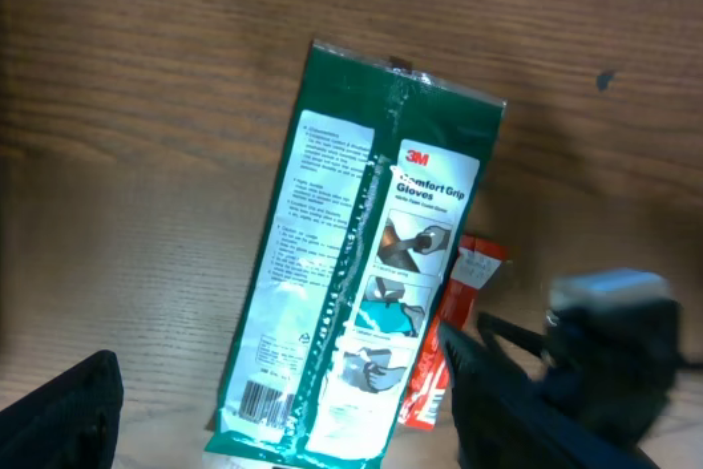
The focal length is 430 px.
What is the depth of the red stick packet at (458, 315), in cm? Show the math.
Actual size ≈ 15.3 cm
Endpoints: (418, 427), (486, 241)
Size in pixels = √((486 - 418)² + (427 - 241)²) = 198 px
Depth = focal length × actual size / size in pixels = 430 × 15.3 / 198 = 33.2 cm
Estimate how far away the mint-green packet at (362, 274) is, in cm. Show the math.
Actual size ≈ 13.3 cm
Endpoints: (262, 246), (438, 296)
Size in pixels = √((438 - 262)² + (296 - 246)²) = 183 px
Depth = focal length × actual size / size in pixels = 430 × 13.3 / 183 = 31.3 cm
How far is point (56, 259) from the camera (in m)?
0.30
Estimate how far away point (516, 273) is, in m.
0.33
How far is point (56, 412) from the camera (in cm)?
6.9
